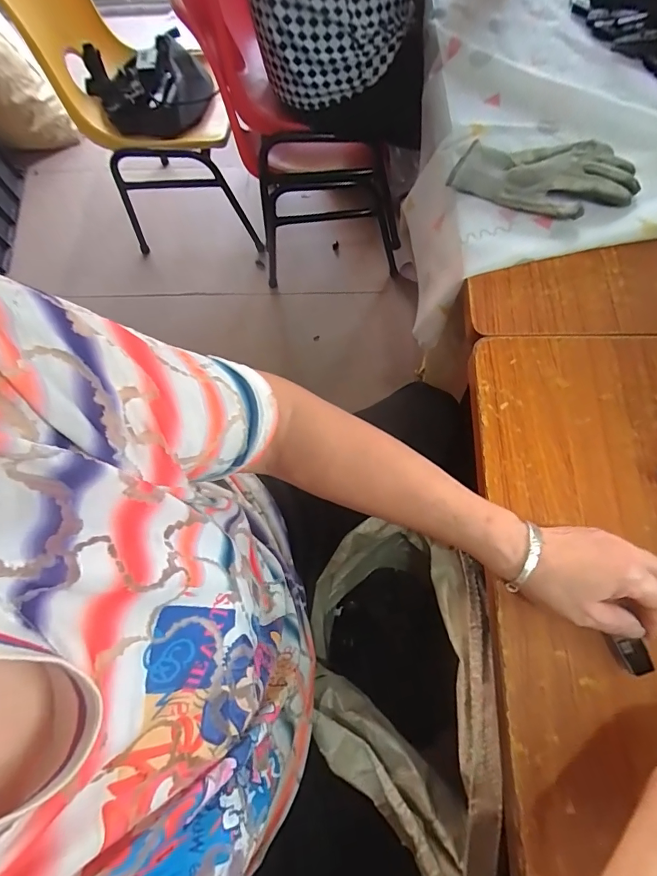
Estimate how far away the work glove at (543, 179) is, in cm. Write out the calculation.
Endpoints: (446, 182), (638, 182)
True size ~ 23.8 cm
Size in pixels = 638 - 446 = 192 px
Focal length ~ 440 px
Depth = focal length * true size / size in pixels = 440 * 23.8 / 192 = 54.5 cm
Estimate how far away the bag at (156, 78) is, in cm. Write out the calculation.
Endpoints: (85, 89), (216, 90)
True size ~ 30.8 cm
Size in pixels = sqrt((216 - 85)**2 + (90 - 89)**2) = 131 px
Depth = focal length * true size / size in pixels = 440 * 30.8 / 131 = 103.5 cm
